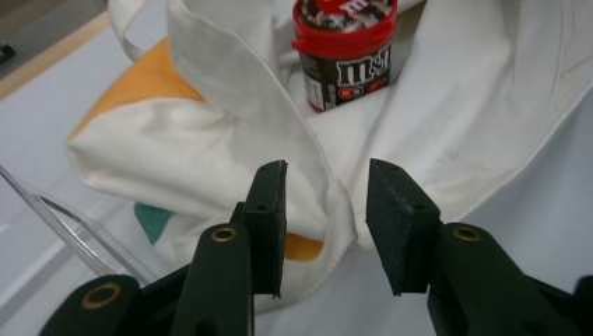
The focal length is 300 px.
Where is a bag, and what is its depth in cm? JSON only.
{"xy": [204, 115], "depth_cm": 16.3}
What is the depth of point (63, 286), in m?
0.190
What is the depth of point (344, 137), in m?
0.189
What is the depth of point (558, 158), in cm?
18.3
